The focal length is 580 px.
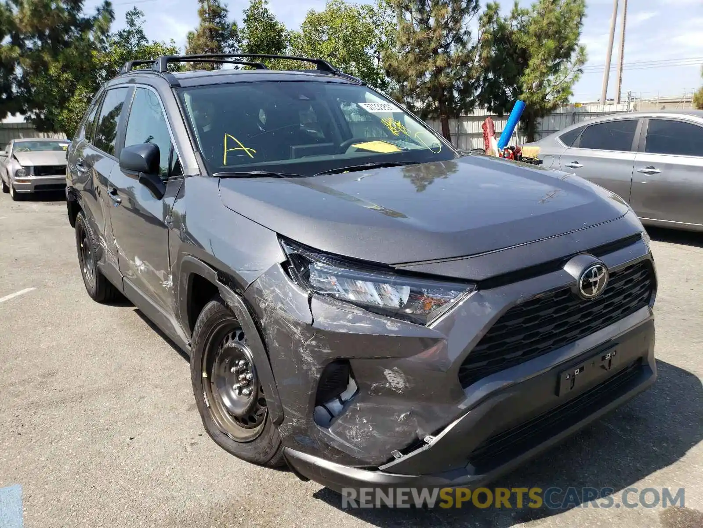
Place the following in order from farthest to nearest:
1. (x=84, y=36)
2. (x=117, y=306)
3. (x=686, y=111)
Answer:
(x=84, y=36) > (x=686, y=111) > (x=117, y=306)

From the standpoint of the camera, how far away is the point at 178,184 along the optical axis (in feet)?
9.53

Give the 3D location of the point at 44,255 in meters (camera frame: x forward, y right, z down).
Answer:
(7.30, -3.83, -0.10)

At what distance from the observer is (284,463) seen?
2.45 m

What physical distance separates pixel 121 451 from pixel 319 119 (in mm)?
2092

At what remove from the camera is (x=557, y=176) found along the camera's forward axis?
293 centimetres

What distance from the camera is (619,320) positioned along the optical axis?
240 cm

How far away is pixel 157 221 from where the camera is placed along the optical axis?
10.0ft

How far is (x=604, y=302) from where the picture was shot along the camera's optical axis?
7.57ft

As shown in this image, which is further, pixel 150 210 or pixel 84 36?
pixel 84 36

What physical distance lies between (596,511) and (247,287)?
163 cm

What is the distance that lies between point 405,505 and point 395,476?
0.18m

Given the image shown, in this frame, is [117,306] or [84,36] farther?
[84,36]

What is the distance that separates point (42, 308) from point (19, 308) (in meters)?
0.21

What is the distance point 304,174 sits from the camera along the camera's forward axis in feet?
9.20

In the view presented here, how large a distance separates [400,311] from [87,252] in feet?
13.6

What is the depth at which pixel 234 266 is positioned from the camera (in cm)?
232

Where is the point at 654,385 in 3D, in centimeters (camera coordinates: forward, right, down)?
(317, 164, 66)

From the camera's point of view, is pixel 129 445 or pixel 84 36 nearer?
pixel 129 445

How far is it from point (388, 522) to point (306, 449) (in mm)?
499

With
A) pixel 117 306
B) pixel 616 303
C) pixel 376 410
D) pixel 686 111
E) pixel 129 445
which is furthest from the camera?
pixel 686 111

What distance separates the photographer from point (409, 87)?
72.7ft

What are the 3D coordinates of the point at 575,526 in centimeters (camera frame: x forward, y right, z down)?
(223, 85, 100)
